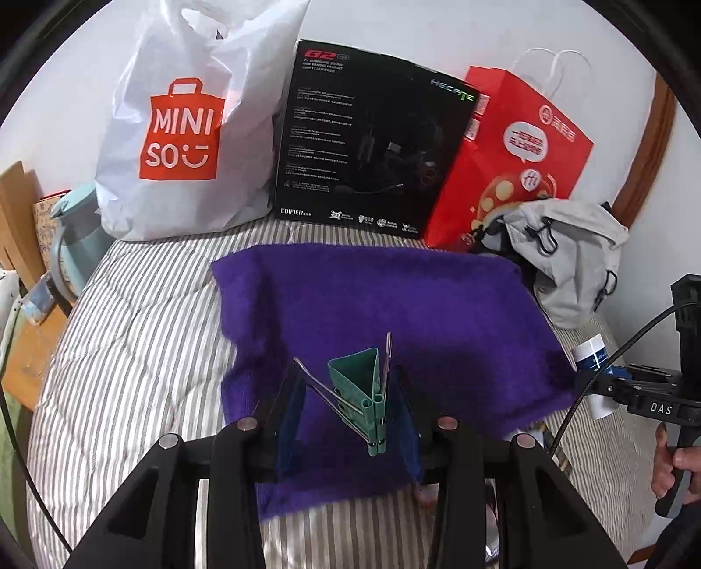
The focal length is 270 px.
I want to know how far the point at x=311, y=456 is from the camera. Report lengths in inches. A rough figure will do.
6
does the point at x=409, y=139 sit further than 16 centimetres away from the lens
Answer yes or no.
yes
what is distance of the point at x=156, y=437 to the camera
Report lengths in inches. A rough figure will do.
6
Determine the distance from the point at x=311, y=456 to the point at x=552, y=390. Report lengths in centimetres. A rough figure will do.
27
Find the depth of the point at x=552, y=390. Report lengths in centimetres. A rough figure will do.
23
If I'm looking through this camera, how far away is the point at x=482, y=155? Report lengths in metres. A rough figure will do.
0.26
